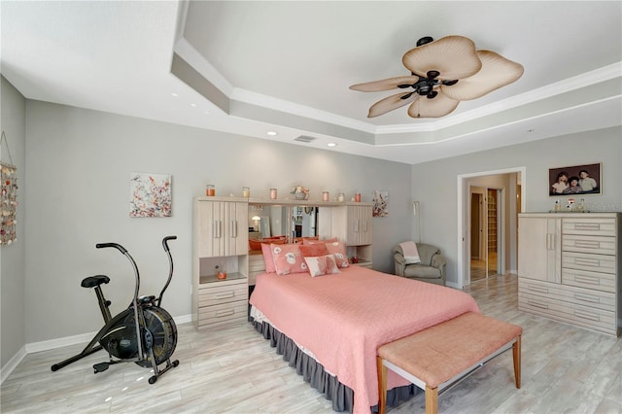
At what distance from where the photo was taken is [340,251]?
4289mm

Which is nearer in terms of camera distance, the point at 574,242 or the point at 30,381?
the point at 30,381

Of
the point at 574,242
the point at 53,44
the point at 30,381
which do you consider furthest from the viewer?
the point at 574,242

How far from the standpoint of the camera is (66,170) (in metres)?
3.04

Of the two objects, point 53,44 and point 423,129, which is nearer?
point 53,44

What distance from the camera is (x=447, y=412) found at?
2.04 m

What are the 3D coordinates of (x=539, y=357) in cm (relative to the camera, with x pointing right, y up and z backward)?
(235, -154, -283)

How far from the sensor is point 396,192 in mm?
5949

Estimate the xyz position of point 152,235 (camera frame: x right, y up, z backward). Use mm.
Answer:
(-1995, -360, -3453)

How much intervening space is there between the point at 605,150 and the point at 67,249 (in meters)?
6.83

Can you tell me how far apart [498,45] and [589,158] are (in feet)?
9.16

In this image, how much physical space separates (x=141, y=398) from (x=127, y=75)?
2.68 meters

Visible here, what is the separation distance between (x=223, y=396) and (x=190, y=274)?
184cm

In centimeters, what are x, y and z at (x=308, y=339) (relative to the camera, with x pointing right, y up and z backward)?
(-2, -114, -236)

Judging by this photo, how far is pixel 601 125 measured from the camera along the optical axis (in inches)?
144

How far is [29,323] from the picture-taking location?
2852 millimetres

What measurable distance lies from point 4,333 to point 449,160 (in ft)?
22.0

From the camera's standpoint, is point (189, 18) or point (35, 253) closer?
point (189, 18)

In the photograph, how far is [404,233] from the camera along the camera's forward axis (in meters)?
6.08

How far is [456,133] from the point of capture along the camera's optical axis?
420cm

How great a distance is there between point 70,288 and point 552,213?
20.2 feet

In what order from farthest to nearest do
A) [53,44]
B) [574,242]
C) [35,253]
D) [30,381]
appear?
[574,242], [35,253], [30,381], [53,44]

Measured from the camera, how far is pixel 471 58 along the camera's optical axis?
1.85 m
